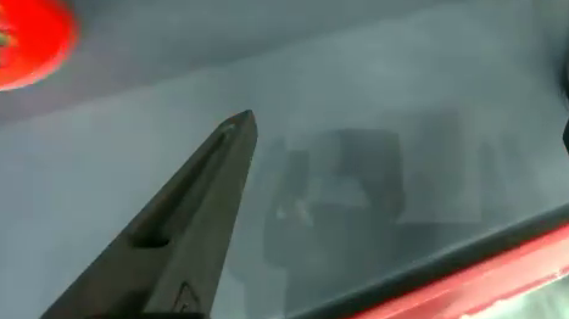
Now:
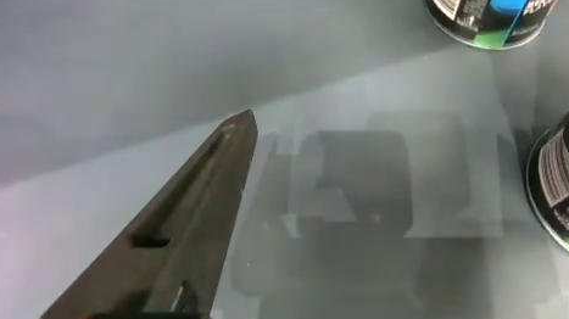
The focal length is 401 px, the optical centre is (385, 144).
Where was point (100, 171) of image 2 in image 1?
[254, 68]
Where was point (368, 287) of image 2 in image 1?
[456, 151]
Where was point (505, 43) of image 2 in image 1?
out of view
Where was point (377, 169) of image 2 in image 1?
[458, 75]
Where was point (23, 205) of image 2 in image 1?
[204, 88]
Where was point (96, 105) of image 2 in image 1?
[244, 23]
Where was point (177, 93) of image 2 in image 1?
[303, 16]
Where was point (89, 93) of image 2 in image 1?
[237, 14]
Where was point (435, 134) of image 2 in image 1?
[501, 52]
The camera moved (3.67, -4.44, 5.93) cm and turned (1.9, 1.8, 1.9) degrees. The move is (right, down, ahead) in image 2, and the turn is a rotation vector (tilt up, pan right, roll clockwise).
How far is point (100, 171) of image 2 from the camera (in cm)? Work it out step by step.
In image 1: (254, 68)
Lens distortion: small
Without the rotation = (254, 68) rotated by (-1.9, -1.8, -1.9) degrees = (238, 86)
Shift in x = 238 - 100 = 138 px
Pixels from centre = 238 - 385 = -147 px
Depth = (focal length * move right - pixels from centre * move ahead) / shift = (401 * 3.67 - (-147) * 5.93) / 138 = (1471.67 - (-871.71)) / 138 = 2343.38 / 138 = 17.0 cm
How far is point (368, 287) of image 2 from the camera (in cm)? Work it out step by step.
In image 1: (456, 151)
Lens distortion: small
Without the rotation = (456, 151) rotated by (-1.9, -1.8, -1.9) degrees = (444, 162)
Shift in y = 162 - 287 = -125 px
Pixels from centre = 162 - 144 = 18 px
Depth = (focal length * move down - pixels from centre * move ahead) / shift = (401 * (-4.44) - 18 * 5.93) / (-125) = (-1780.44 - 106.74) / (-125) = -1887.18 / (-125) = 15.1 cm
